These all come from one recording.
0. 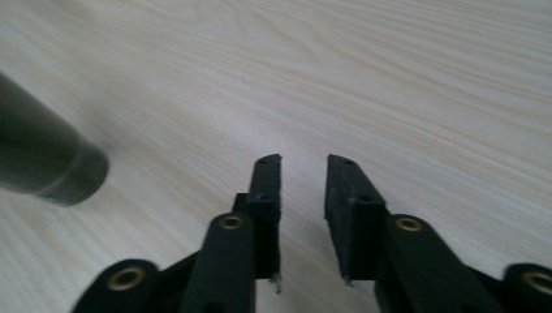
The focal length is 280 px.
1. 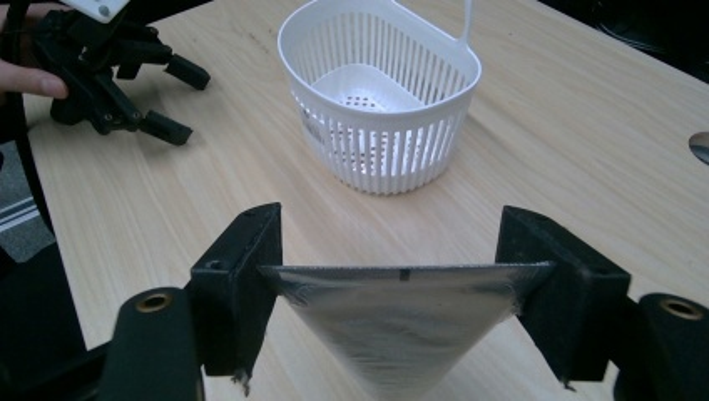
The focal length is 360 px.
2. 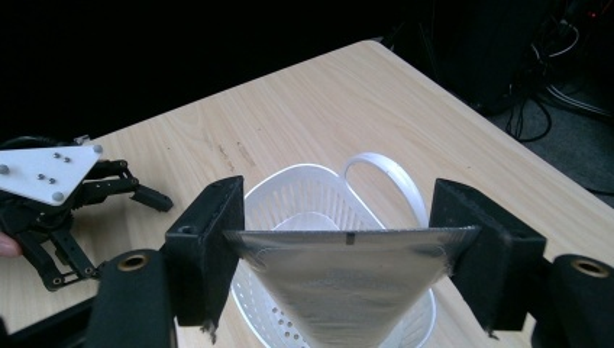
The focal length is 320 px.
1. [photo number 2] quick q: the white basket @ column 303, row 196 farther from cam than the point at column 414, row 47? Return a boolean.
false
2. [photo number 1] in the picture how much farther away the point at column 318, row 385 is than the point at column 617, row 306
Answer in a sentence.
The gap is 16.8 cm.
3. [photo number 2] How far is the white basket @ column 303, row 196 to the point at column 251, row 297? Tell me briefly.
Around 9.9 cm, point to point.
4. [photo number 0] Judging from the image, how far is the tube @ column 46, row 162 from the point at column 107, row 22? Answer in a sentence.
They're about 15.2 cm apart.
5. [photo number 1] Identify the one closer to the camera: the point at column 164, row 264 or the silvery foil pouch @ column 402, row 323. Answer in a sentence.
The silvery foil pouch @ column 402, row 323 is closer.
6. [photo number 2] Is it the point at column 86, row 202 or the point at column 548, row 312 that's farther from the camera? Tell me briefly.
Looks like the point at column 86, row 202.
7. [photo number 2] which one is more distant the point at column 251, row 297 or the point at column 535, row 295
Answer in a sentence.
That's the point at column 251, row 297.
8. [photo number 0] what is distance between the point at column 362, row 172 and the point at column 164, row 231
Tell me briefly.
Approximately 9.9 cm.
